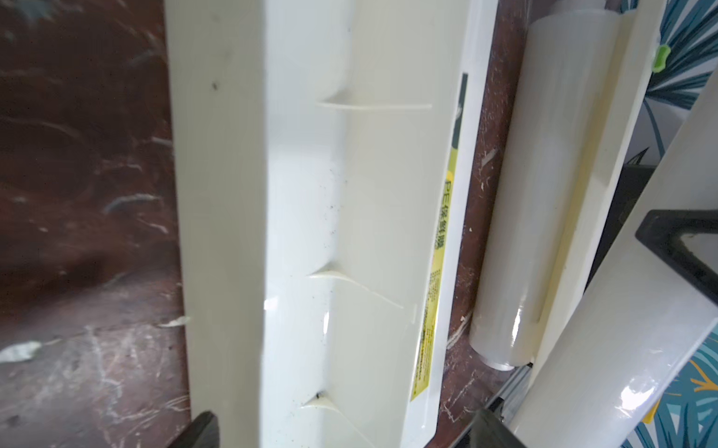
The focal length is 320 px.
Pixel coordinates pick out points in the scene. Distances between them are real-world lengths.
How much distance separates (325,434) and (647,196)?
0.765 ft

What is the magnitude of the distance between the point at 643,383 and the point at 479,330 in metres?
0.17

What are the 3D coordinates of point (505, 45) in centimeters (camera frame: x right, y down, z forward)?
(12.3, -14.1, 28.5)

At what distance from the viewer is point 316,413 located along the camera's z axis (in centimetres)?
20.3

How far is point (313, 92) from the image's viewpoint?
151mm

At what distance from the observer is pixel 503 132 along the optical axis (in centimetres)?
32.1

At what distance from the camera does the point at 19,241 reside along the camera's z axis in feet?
0.30

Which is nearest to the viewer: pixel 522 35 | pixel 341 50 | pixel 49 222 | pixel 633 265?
pixel 49 222

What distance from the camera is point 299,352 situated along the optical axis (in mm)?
181

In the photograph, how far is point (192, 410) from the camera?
0.14 metres

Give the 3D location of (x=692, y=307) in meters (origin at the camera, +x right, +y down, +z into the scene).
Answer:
(0.166, 0.040, 0.164)

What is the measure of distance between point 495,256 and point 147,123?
313mm

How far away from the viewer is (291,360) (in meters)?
0.18

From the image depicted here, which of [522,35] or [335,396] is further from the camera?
[522,35]

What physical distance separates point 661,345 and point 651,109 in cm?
54.2

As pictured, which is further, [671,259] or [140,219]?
[671,259]

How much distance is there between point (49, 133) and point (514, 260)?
13.25 inches

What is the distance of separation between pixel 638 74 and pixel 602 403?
22.4cm

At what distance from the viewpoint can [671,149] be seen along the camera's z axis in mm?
176

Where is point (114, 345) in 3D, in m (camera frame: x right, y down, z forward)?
(-0.095, 0.044, 0.115)

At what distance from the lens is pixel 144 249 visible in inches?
4.59

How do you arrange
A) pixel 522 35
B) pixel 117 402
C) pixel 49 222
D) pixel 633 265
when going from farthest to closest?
pixel 522 35, pixel 633 265, pixel 117 402, pixel 49 222

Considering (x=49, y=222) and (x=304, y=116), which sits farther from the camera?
(x=304, y=116)
